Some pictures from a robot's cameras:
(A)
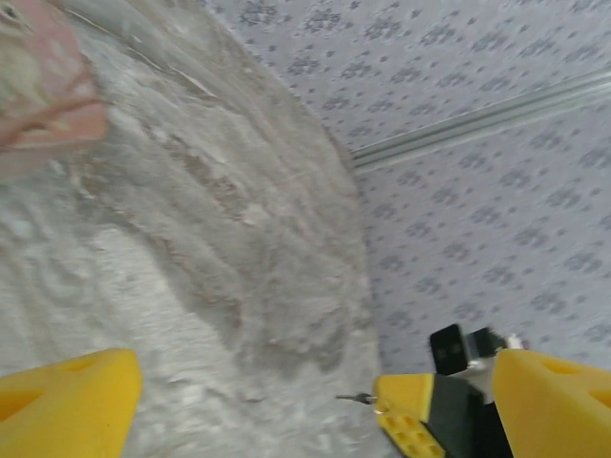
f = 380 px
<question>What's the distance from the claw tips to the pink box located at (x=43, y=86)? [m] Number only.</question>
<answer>0.172</answer>
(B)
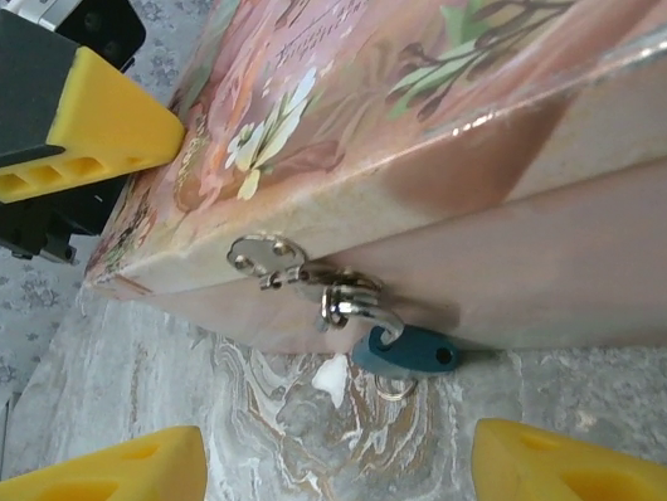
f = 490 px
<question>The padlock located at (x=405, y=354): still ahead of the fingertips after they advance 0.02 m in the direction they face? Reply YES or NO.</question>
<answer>YES</answer>
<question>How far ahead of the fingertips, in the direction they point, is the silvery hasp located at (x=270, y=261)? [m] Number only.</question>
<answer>0.024</answer>
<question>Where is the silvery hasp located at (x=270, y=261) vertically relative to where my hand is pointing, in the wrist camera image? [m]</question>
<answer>0.028 up</answer>
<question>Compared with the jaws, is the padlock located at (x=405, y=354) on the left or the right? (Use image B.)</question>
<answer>right</answer>
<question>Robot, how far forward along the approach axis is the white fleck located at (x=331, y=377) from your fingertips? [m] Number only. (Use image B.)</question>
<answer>0.082</answer>
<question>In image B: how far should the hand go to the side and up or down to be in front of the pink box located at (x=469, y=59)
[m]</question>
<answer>0.017 right and 0.068 up</answer>
